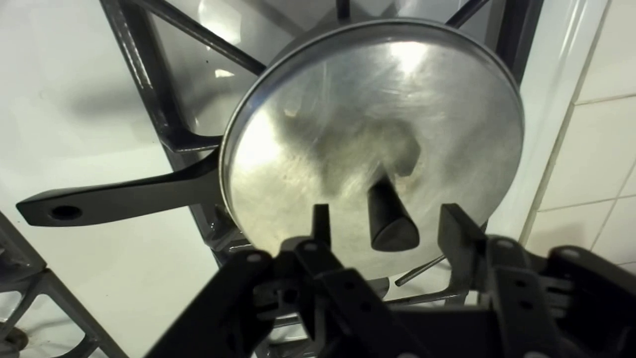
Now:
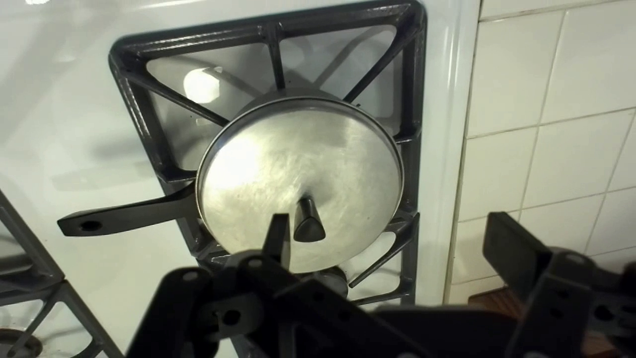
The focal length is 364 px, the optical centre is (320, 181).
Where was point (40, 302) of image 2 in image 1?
[19, 294]
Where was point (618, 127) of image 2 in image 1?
out of view
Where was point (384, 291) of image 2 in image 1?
[434, 290]
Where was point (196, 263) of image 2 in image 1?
[209, 253]
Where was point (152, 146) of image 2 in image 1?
[154, 101]
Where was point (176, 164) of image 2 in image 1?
[187, 127]
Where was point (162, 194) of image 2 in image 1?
[168, 168]
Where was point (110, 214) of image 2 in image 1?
[94, 196]
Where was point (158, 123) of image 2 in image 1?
[162, 66]
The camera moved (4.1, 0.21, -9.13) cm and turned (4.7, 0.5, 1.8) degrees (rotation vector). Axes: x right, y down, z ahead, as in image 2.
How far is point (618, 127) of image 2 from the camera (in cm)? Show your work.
Match in image 1: out of view, so can't triangulate
Depth by eye ≈ 40.2 cm
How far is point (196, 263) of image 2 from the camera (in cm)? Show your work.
Match in image 1: (209, 253)
Lens distortion: small
With the camera's turn undone = (209, 253) rotated by (-4.7, -0.5, -1.8) degrees = (206, 288)
Parallax in y = 288 - 263 = 25 px
Pixels from centre = 288 - 181 = 107 px
Depth = (focal length * move down - pixels from centre * move ahead) / parallax = (364 * 0.21 - 107 * (-9.13)) / 25 = (76.44 - (-976.91)) / 25 = 1053.35 / 25 = 42.1 cm
